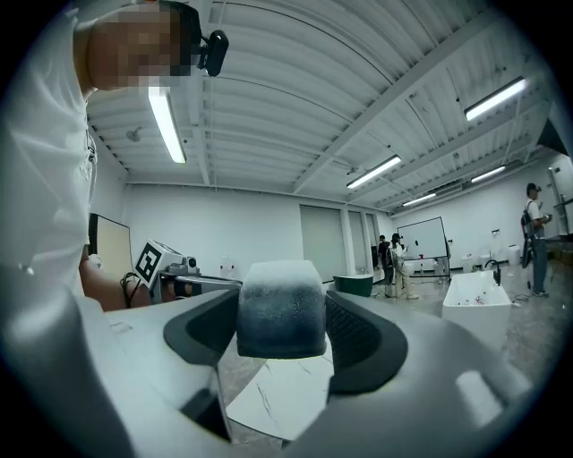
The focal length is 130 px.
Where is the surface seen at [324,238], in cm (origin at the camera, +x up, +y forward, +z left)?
(-38.4, 384.7, -115.4)

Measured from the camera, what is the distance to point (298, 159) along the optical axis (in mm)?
2414

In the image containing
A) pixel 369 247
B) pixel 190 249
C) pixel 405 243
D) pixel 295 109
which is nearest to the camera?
pixel 295 109

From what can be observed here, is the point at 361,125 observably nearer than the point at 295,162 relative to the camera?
Yes

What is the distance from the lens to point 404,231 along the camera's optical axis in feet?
9.970

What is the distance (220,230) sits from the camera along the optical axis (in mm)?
2708

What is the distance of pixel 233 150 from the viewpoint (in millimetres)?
2040

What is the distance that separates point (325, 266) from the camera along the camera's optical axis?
3659mm

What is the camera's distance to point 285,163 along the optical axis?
2.494m

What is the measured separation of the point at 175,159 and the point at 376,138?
3.145m

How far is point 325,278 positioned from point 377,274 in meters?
2.342

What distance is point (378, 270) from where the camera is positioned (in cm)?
427.3

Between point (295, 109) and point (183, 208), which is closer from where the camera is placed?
point (295, 109)

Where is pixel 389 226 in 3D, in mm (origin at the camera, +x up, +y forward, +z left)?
(-65, 5036, -4576)

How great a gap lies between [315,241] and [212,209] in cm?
272.6

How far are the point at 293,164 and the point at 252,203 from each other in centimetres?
130.3

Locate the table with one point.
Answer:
[277, 398]

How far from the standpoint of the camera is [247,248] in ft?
9.345
